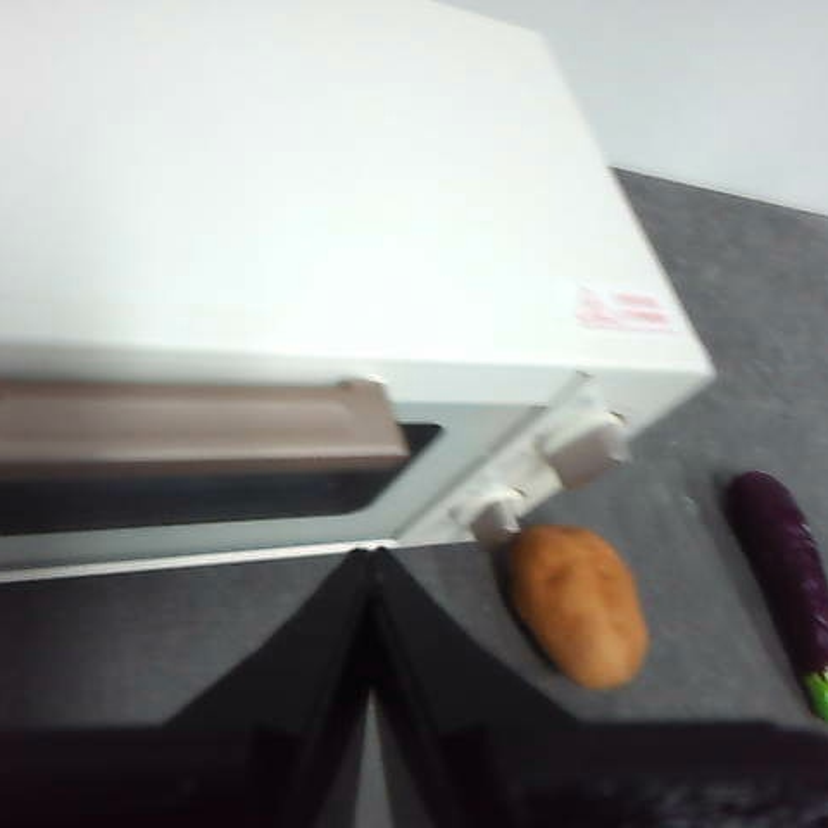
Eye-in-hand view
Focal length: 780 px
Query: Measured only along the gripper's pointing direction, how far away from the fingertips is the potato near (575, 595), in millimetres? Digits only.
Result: 261
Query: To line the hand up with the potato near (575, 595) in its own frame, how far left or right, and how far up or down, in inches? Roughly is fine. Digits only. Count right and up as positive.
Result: 4, -7
